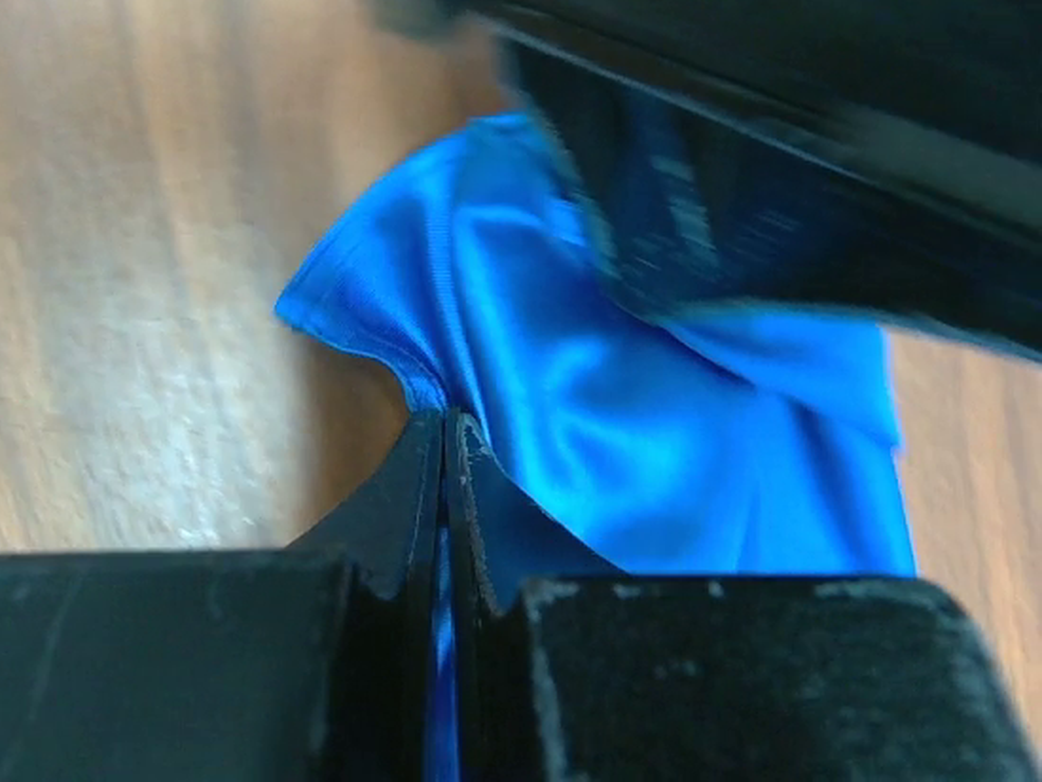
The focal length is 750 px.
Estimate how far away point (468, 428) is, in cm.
13.3
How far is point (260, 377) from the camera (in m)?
0.15
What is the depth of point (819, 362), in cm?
16.1
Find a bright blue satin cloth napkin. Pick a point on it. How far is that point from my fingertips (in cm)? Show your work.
Where the fingertips would meet: at (443, 429), depth ≈ 14.9 cm
Bright blue satin cloth napkin: at (707, 442), depth ≈ 15.7 cm
Ahead = object depth − fingertip depth = 15.7 − 14.9 = 0.8 cm
Right of the fingertips ≈ 5.6 cm
Down from the fingertips ≈ 0.4 cm
Straight-line distance = √(ahead² + right² + down²) = √(0.8² + 5.6² + 0.4²) = 5.7 cm
